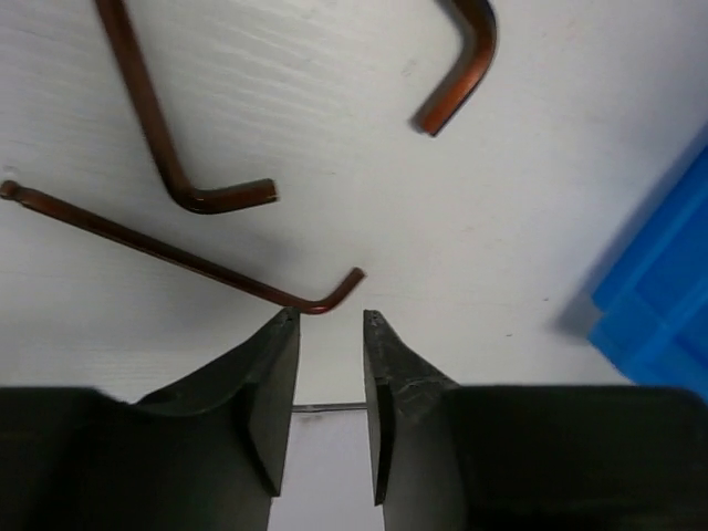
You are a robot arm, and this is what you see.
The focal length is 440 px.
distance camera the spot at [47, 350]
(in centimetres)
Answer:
~19.4 cm
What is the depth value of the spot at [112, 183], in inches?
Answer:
~6.2 in
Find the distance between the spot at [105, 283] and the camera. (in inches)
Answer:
~7.1 in
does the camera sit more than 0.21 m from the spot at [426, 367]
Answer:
No
